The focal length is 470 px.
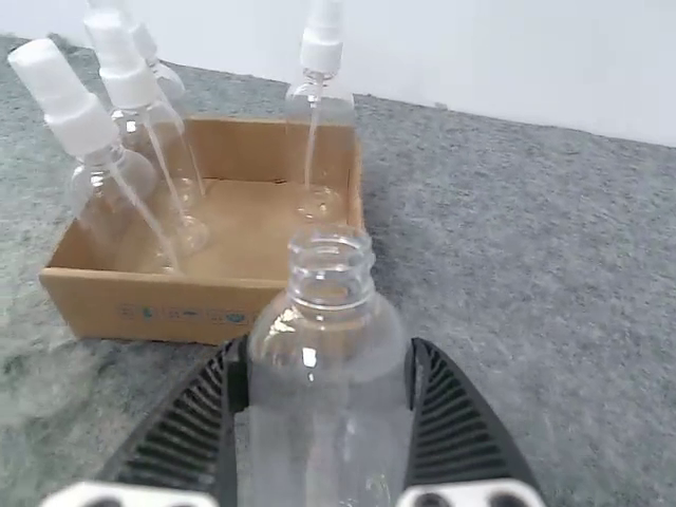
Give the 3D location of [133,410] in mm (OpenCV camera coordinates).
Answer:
(-107, 78, 239)

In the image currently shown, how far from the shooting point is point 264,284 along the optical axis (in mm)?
221

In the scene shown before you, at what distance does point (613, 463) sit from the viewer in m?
0.233

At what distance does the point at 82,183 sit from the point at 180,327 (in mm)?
84

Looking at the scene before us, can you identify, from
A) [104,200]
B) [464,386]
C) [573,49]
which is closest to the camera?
[464,386]

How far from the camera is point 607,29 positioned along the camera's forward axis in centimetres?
37.3

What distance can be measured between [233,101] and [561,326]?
13.33 inches

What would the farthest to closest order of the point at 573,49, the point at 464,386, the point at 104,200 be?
1. the point at 573,49
2. the point at 104,200
3. the point at 464,386

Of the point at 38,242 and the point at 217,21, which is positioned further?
the point at 217,21

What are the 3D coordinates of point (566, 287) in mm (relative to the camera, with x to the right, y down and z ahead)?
(139, 21, 305)

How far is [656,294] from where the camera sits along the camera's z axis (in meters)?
0.305

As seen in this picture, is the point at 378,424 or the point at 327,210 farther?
the point at 327,210

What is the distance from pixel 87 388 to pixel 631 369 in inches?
11.54

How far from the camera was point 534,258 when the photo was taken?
321mm

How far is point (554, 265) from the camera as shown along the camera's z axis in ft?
1.040

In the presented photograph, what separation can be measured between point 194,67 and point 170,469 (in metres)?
0.480

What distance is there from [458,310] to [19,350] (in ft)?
0.813

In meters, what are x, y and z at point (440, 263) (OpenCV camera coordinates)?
(0.061, 0.006, 0.315)

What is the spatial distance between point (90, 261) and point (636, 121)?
1.427 feet

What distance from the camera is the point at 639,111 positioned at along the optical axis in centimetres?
40.8

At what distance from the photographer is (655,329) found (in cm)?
28.7

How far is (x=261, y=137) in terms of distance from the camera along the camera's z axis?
0.336 meters

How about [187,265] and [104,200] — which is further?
[187,265]
